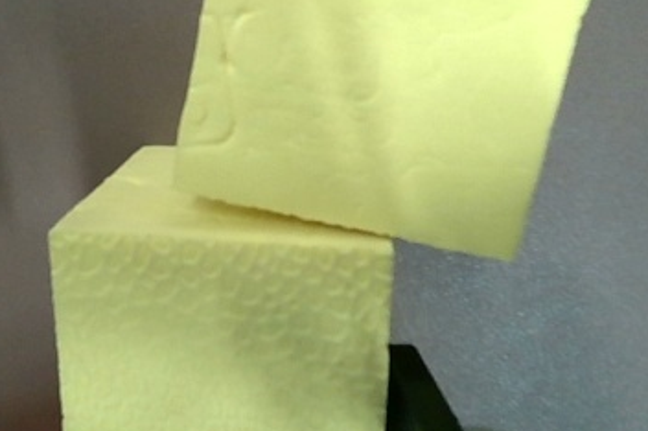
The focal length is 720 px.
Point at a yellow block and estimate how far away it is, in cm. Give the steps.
Position in the image: (223, 378)
Endpoints: (57, 337), (388, 353)
Size in the image = sqrt((388 - 57)^2 + (353 - 337)^2) = 331 px
True size ≈ 5.9 cm
Distance = focal length * true size / size in the image = 720 * 5.9 / 331 = 12.8 cm
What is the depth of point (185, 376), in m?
0.127
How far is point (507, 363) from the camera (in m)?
0.183
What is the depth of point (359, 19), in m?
0.113
